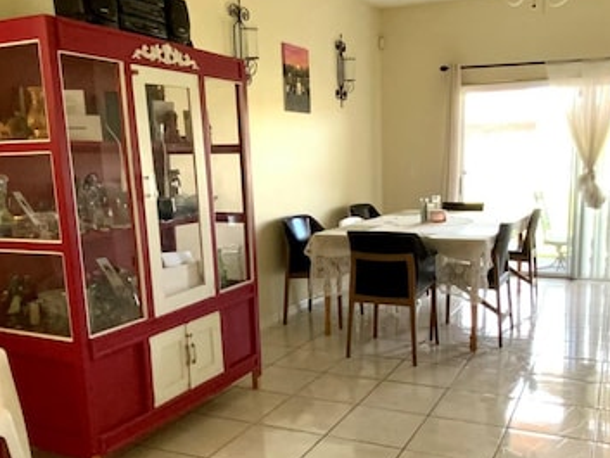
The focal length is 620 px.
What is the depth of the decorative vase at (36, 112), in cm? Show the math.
Opposite edges: (34, 86), (38, 139)
Actual size ≈ 19.7 cm
Apparent size = √((38 − 34)² + (139 − 86)²) = 53 px
Distance from the camera = focal length × actual size ÷ apparent size = 620 × 19.7 ÷ 53 = 230.5 cm
